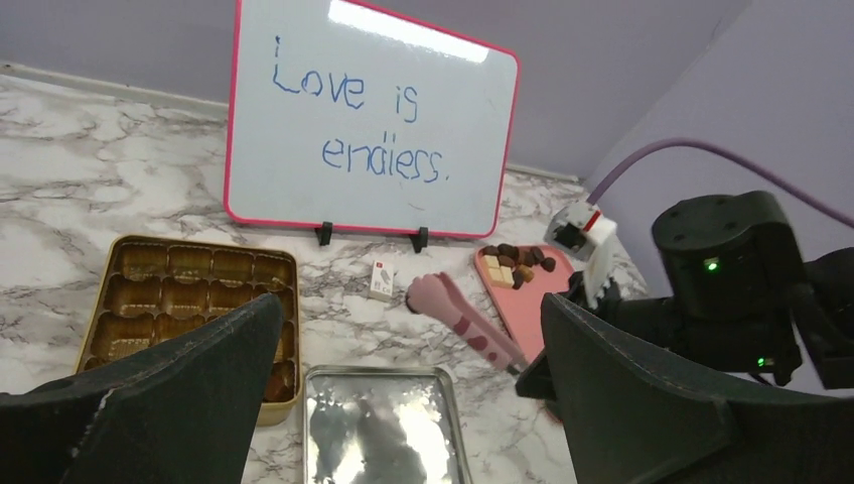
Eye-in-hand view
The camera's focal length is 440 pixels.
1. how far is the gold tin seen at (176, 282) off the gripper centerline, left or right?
left by 24.9 centimetres
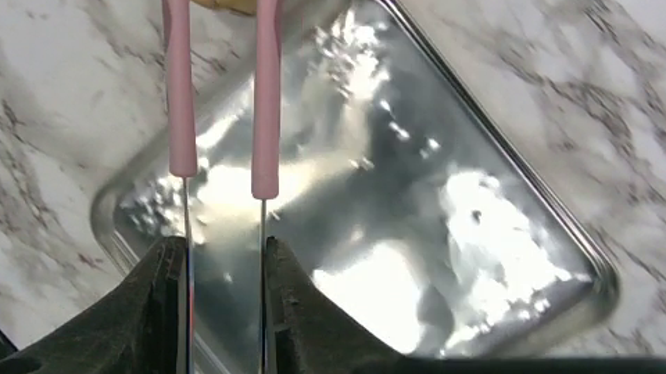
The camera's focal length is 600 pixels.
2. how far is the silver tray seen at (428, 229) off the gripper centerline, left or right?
right by 8.7 centimetres
